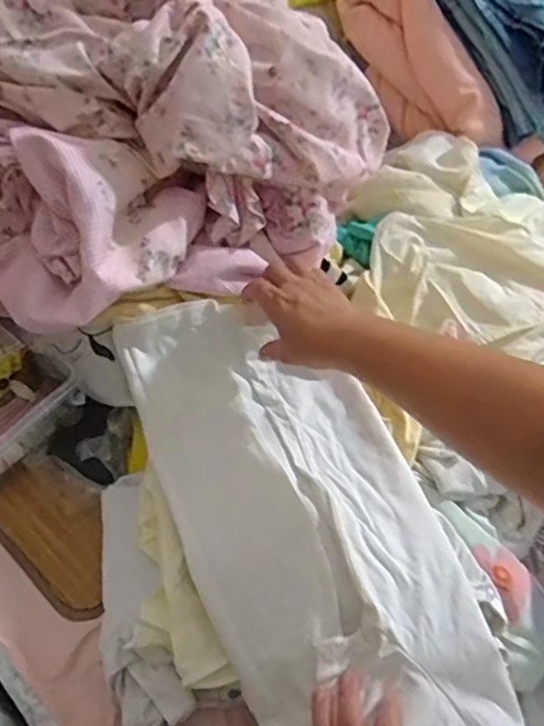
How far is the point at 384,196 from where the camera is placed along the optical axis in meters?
0.77

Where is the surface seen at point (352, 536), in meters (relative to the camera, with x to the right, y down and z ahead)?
(0.068, 0.150, 0.485)

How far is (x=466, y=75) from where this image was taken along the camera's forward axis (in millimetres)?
771

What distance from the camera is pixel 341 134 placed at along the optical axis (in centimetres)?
59.0

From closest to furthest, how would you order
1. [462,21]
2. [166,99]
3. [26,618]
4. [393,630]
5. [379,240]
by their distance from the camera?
[393,630] < [166,99] < [26,618] < [379,240] < [462,21]

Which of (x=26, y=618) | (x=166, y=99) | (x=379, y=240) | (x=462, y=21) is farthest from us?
(x=462, y=21)

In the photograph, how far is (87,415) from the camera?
669 millimetres

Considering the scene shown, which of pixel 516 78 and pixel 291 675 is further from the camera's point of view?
pixel 516 78

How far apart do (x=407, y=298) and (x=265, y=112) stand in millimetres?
253

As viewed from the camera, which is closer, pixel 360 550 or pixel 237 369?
pixel 360 550

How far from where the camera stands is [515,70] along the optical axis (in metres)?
0.77

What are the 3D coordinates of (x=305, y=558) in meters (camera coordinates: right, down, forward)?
(0.028, 0.165, 0.473)

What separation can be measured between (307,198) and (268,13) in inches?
6.13

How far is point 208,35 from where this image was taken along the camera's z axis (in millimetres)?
492

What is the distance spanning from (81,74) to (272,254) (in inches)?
8.98

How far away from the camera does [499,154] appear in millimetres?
774

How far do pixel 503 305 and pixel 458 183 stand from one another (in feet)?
0.60

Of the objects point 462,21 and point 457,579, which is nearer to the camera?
point 457,579

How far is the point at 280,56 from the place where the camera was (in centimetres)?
53.0

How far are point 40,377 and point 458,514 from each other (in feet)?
1.52

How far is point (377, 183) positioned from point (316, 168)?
0.22 metres

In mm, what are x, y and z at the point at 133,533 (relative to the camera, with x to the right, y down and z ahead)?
(-135, 170, 555)

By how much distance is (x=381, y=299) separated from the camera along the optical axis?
66.1cm
